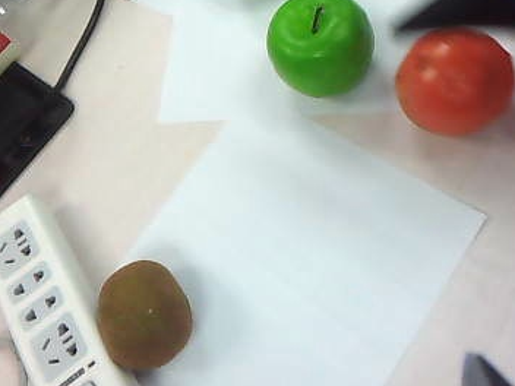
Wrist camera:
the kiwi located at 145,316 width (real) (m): 0.061
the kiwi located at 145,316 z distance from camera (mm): 433
